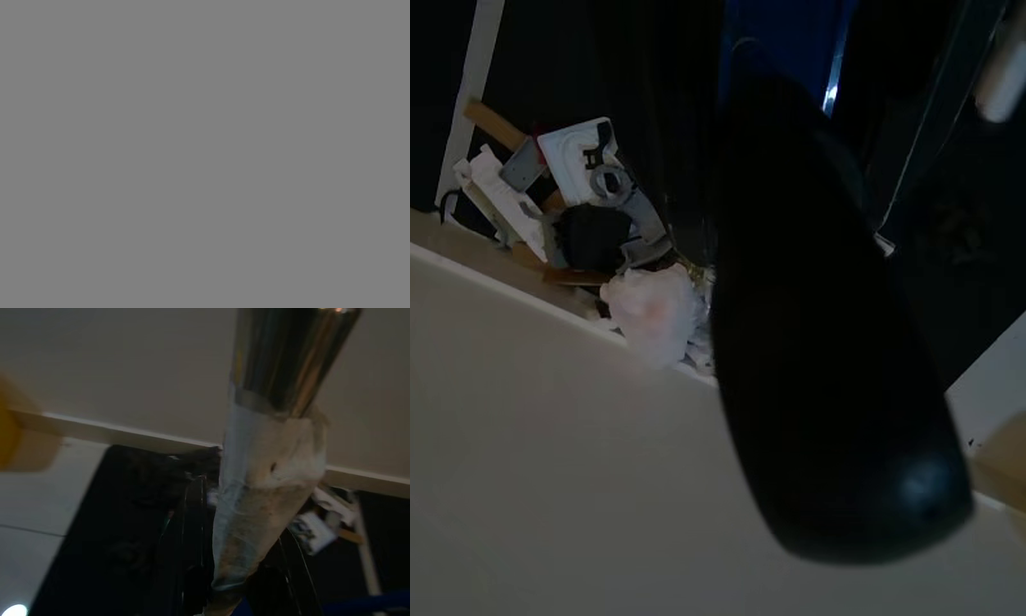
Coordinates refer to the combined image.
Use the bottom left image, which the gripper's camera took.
Along the camera's viewing axis, the chrome broom handle at pixel (288, 352) is 5.1cm out.
Between the spot at (252, 516) and the spot at (179, 455), the one lying at greater depth is the spot at (179, 455).
From where the picture was taken, the spot at (379, 575) is about 81.3cm away.
A straight line from the spot at (179, 455) to the spot at (263, 470) would be 86.1cm long.
The 3D distance between the spot at (379, 575) and the chrome broom handle at pixel (288, 352) comes to 101.0cm.
The depth of the spot at (263, 470) is 5.8cm.
